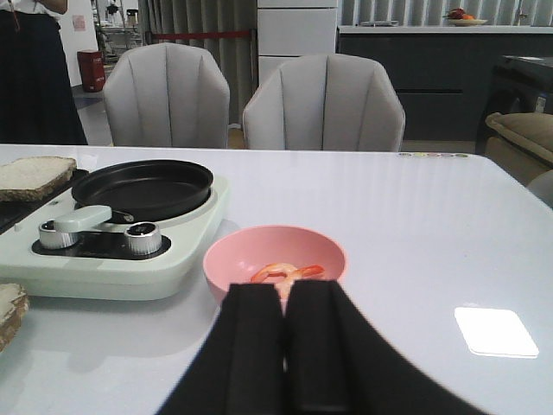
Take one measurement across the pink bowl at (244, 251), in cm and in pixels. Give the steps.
Real size ~ 13.3 cm
Edges: (204, 271), (338, 244)
Apparent size = sqrt((338 - 204)**2 + (271 - 244)**2) = 137 px
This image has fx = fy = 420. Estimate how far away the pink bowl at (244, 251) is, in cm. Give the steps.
Distance = focal length * real size / apparent size = 420 * 13.3 / 137 = 40.8 cm
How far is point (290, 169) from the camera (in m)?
0.80
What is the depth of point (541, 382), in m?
0.34
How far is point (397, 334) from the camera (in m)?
0.39
